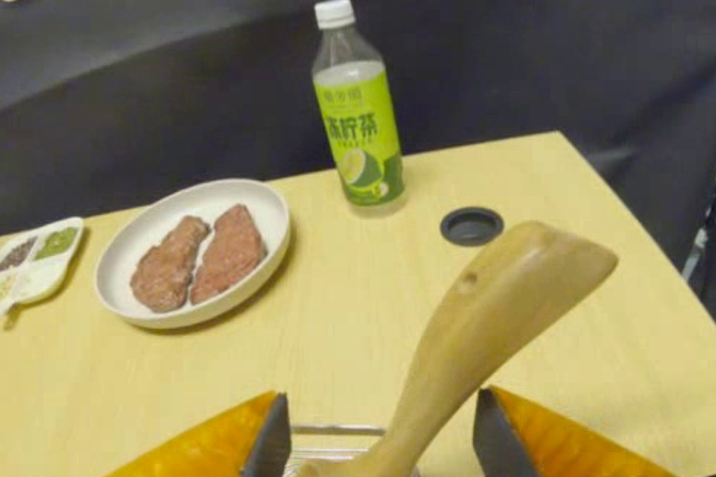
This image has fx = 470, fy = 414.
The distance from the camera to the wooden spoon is 4 in.
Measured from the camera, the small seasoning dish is 18 in away.
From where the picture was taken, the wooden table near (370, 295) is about 14 in away.
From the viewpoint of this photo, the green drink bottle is 14 in away.
